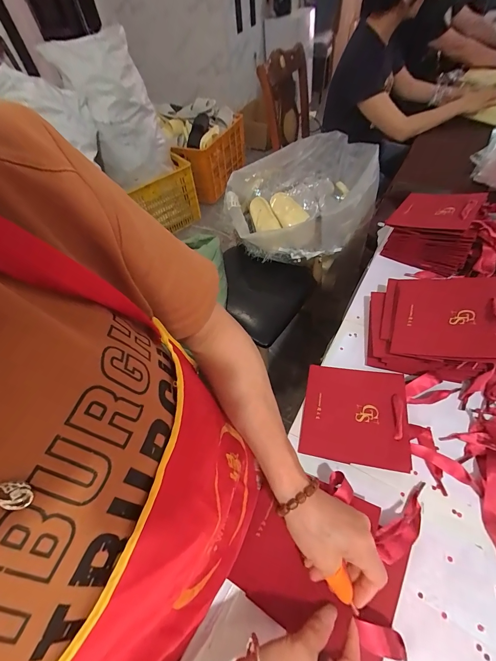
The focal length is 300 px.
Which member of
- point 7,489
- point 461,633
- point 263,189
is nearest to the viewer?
point 7,489

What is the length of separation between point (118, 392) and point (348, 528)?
0.241 m

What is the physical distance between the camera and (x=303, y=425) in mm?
439

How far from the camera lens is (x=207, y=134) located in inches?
93.06

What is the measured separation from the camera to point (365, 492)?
0.389m

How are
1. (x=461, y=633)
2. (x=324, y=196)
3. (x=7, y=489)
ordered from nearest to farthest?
(x=7, y=489) → (x=461, y=633) → (x=324, y=196)

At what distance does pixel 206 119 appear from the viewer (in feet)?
7.741

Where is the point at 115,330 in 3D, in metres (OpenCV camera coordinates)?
(-0.077, 0.000, 0.176)

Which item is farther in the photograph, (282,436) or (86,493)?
(282,436)

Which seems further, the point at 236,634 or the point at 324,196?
the point at 324,196

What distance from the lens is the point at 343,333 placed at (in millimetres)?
541

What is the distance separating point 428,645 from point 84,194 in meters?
0.495

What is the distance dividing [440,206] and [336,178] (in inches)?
37.24

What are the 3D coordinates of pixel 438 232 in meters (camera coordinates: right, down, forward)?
(0.348, -0.180, 0.552)

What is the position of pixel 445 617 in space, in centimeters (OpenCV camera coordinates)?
(20.4, 29.7, 31.2)

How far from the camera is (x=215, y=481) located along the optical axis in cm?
27.1

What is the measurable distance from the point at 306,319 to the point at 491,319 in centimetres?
131.8

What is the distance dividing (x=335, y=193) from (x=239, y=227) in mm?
451

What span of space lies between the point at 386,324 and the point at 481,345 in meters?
0.128

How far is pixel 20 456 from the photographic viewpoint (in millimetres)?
131

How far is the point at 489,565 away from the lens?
334 mm

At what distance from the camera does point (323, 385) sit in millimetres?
461

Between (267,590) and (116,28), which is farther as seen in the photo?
(116,28)
